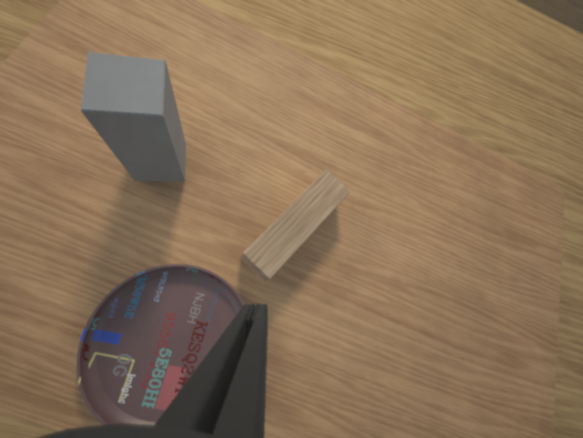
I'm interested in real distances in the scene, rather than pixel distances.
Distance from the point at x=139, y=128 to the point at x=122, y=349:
18.1 centimeters
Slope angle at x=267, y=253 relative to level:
0°
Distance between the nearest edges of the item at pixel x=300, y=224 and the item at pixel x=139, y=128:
9.4 centimeters
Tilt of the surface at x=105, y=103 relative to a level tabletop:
0°
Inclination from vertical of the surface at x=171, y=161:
0°
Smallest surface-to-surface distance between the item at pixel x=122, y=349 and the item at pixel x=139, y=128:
8.4 centimeters
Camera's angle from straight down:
20°
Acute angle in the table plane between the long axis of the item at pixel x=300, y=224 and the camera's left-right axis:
48°
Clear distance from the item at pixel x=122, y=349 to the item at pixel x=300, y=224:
2.5 centimeters
